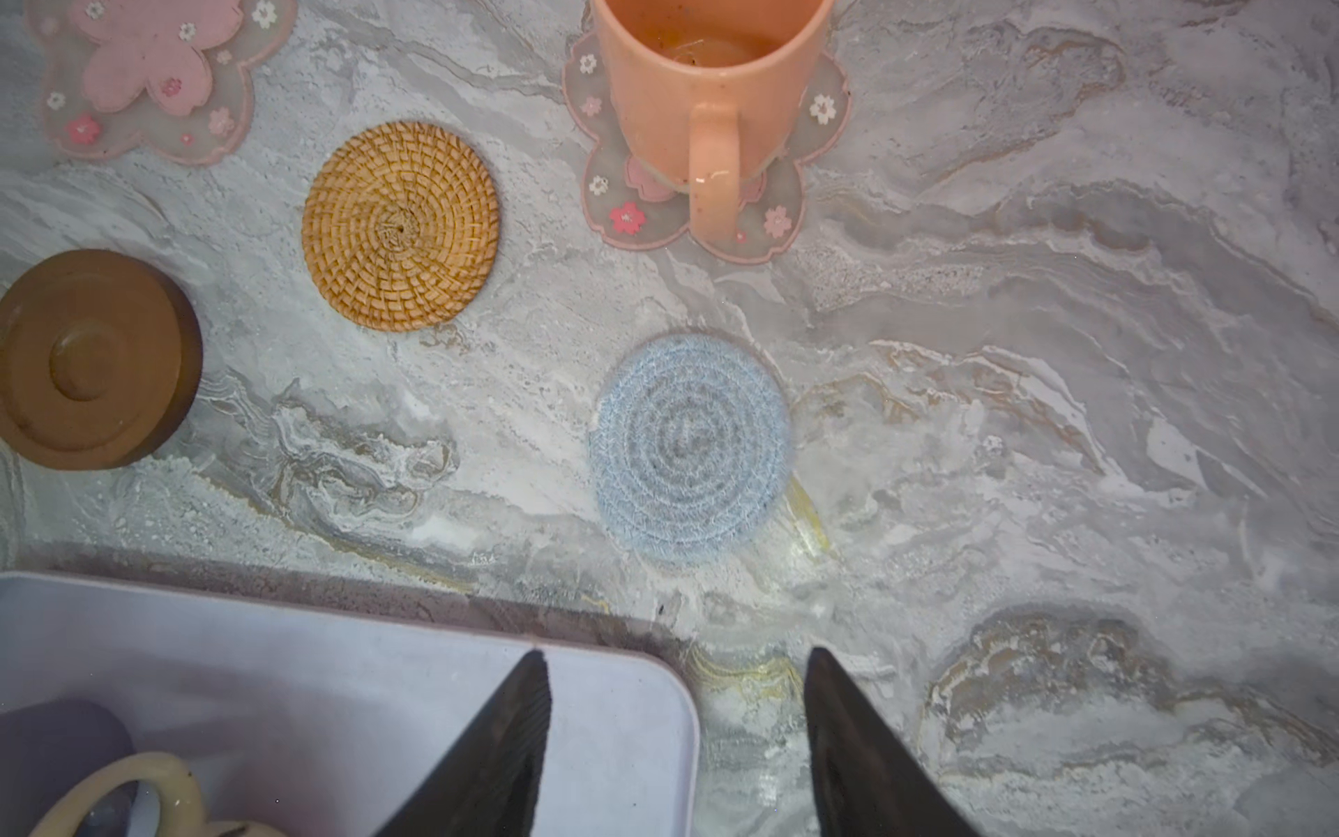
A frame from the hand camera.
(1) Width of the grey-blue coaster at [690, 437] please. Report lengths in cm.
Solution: I'd put it at 10.3 cm.
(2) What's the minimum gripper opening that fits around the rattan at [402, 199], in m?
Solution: 0.108 m or so.
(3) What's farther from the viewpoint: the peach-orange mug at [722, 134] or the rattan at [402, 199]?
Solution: I'd go with the rattan.
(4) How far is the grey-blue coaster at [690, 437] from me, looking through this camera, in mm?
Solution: That's 243 mm.
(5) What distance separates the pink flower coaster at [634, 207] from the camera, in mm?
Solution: That's 252 mm.
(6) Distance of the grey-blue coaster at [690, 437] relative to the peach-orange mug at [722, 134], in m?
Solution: Estimated: 0.129 m.
